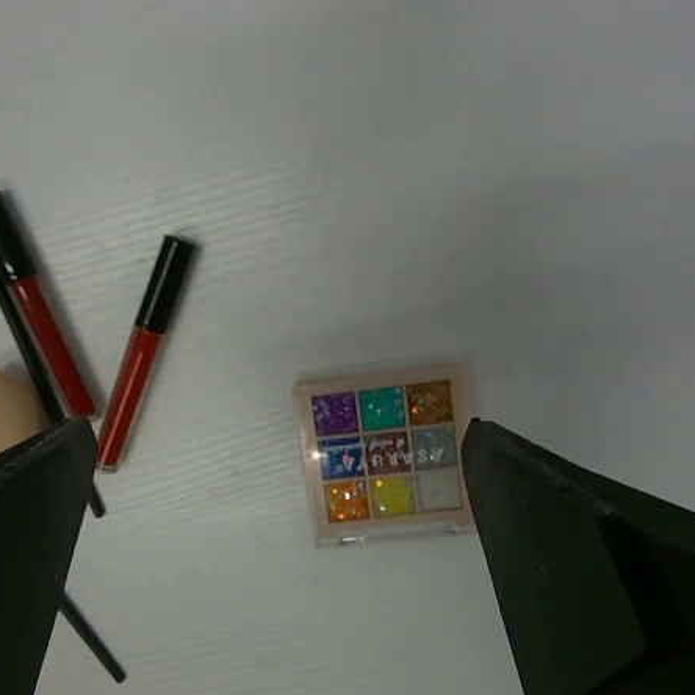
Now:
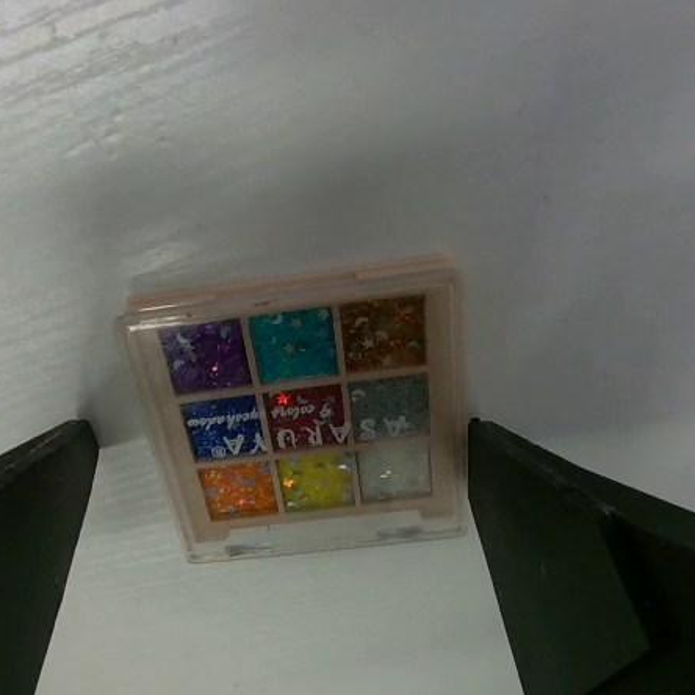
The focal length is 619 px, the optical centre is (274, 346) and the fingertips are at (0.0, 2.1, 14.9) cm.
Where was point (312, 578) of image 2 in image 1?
[389, 561]
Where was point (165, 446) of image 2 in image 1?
[307, 469]
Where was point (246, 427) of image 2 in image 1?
[354, 455]
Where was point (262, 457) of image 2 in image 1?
[361, 478]
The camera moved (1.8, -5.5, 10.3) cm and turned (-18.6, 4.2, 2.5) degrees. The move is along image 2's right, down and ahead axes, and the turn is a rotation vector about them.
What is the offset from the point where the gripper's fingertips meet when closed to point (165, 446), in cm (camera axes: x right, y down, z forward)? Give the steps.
Same point in image 1: (307, 469)
Lens distortion: small
Without the rotation = (307, 469) rotated by (18.6, -4.2, -2.5) degrees = (262, 265)
Shift in y = 265 − 446 = -181 px
Pixels from centre = 265 − 346 = -81 px
Depth = (focal length × move down − pixels from centre × move ahead) ÷ shift = (619 × (-5.5) − (-81) × 10.3) ÷ (-181) = (-3404.5 − (-834.3)) ÷ (-181) = -2570.2 ÷ (-181) = 14.2 cm
Right of the camera = (x − centre x) × depth ÷ focal length = (165 − 274) × 14.2 ÷ 619 = -2.5 cm
Down from the camera = (y − centre y) × depth ÷ focal length = (446 − 346) × 14.2 ÷ 619 = 2.3 cm
From the fingertips = (right, down, depth) − fingertips = (-2.5, 2.3, 14.2) − (0.0, 2.1, 14.9) = (-2.5, 0.2, -0.7) cm
Between the fingers? maybe
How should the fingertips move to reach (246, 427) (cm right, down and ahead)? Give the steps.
Same point in image 1: (354, 455)
Lens distortion: small
Without the rotation = (354, 455) rotated by (18.6, -4.2, -2.5) degrees = (308, 250)
Shift in y = 250 − 427 = -177 px
Pixels from centre = 250 − 346 = -96 px
Depth = (focal length × move down − pixels from centre × move ahead) ÷ shift = (619 × (-5.5) − (-96) × 10.3) ÷ (-177) = (-3404.5 − (-988.8)) ÷ (-177) = -2415.7 ÷ (-177) = 13.6 cm
Right of the camera = (x − centre x) × depth ÷ focal length = (246 − 274) × 13.6 ÷ 619 = -0.6 cm
Down from the camera = (y − centre y) × depth ÷ focal length = (427 − 346) × 13.6 ÷ 619 = 1.8 cm
From the fingertips = (right, down, depth) − fingertips = (-0.6, 1.8, 13.6) − (0.0, 2.1, 14.9) = (-0.6, -0.3, -1.3) cm
Between the fingers? maybe
